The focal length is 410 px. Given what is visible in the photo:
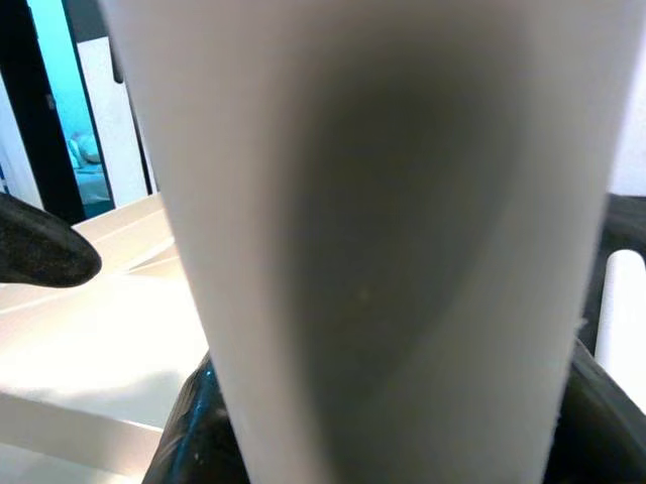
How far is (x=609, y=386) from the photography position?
0.204ft

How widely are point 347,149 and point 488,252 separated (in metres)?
0.020

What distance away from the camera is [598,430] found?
0.058 metres

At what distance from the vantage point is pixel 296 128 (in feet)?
0.137

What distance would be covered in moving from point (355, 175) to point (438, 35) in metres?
0.015

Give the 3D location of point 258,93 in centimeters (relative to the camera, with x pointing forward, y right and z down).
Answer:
(4.2, -0.7, -1.5)

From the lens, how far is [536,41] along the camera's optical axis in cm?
4.0

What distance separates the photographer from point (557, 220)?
0.049 m

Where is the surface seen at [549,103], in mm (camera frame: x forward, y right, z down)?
(42, 24, -14)

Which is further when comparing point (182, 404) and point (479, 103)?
point (182, 404)

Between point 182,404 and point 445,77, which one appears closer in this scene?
point 445,77

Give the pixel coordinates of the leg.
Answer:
(383, 252)

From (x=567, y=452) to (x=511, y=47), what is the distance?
0.059 m

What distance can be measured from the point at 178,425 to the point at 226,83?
50mm

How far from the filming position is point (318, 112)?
0.041 metres

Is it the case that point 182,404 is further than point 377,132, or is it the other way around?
point 182,404

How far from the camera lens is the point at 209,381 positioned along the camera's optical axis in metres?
0.065

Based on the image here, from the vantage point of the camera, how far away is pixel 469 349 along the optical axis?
5.0 cm
